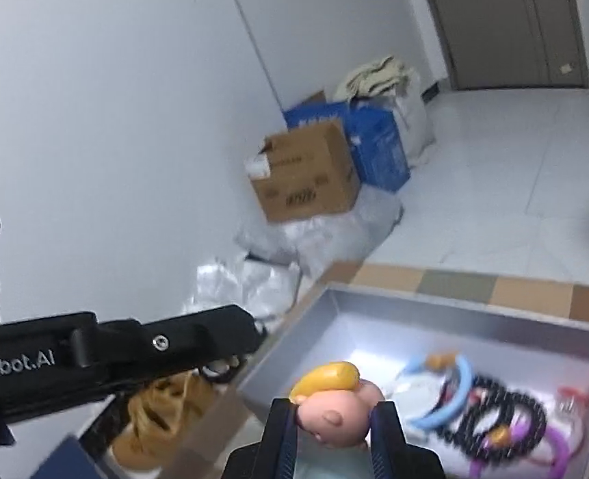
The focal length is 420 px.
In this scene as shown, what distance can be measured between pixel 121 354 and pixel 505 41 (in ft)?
8.20

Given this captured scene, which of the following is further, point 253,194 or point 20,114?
point 253,194

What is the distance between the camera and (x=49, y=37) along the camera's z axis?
2.563 feet

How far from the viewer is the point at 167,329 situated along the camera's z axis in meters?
0.13

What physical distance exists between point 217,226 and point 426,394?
1022 mm

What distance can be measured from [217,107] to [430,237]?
709mm

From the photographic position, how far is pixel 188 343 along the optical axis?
0.431 feet

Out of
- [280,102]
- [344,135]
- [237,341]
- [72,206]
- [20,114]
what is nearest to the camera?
[237,341]

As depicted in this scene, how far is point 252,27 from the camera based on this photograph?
4.102ft

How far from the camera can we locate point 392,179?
1381mm

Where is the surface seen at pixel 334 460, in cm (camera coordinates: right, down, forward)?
(1.9, 11.4, 19.8)

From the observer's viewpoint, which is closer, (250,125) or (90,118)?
(90,118)

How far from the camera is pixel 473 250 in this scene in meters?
1.02

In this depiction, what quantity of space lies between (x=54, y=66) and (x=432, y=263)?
1.05m

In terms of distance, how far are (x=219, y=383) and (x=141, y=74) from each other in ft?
2.57

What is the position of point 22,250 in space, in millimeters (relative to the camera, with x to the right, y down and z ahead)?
(-596, 1, 787)

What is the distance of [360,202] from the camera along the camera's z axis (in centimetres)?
119.1

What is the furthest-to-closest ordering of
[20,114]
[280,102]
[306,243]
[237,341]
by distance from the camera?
[280,102] → [306,243] → [20,114] → [237,341]

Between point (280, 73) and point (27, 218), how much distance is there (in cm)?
92.3

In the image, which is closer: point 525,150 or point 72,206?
point 72,206

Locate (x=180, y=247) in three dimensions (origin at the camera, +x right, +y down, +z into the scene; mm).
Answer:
(-305, 15, 1100)

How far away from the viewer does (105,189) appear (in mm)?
938

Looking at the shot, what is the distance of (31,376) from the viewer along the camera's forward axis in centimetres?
7.4
